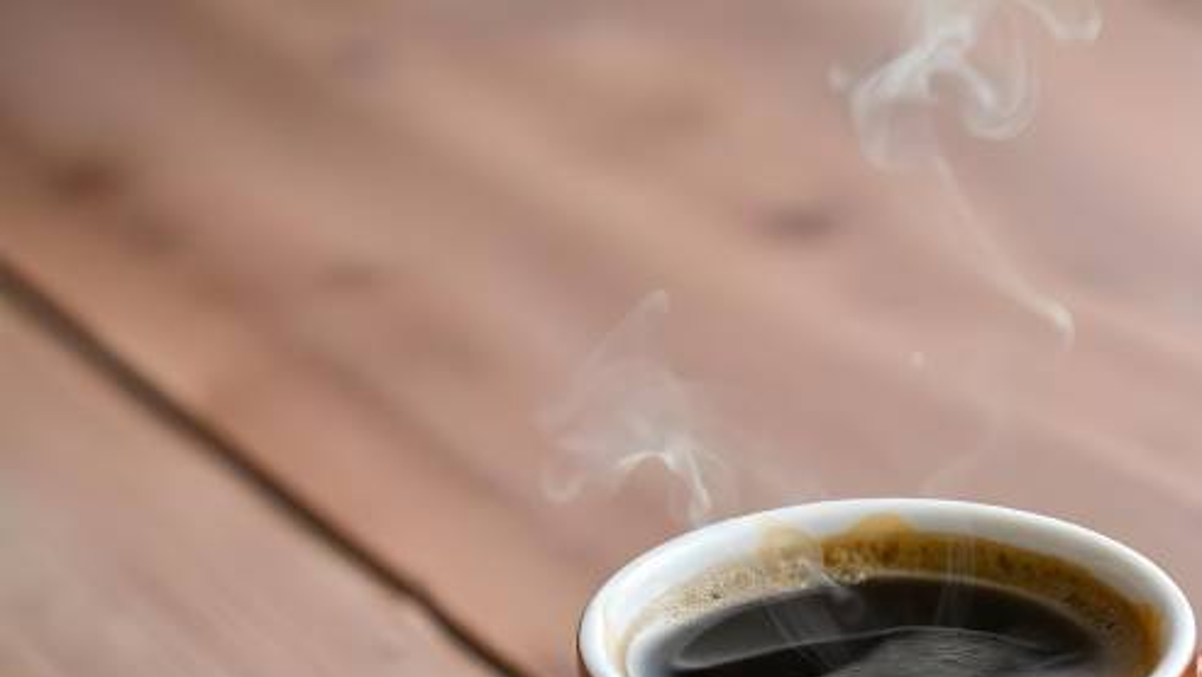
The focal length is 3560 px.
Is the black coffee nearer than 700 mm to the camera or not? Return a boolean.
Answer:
True
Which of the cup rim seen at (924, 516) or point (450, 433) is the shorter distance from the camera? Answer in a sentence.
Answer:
The cup rim seen at (924, 516) is closer to the camera.
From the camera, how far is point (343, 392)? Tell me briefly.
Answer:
Depth: 700 mm.
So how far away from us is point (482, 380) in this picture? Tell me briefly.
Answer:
Somewhere near 707 mm.
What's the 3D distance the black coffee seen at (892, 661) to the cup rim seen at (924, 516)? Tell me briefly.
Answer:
23 mm or so.
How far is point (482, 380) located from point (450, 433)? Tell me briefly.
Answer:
Approximately 24 mm.
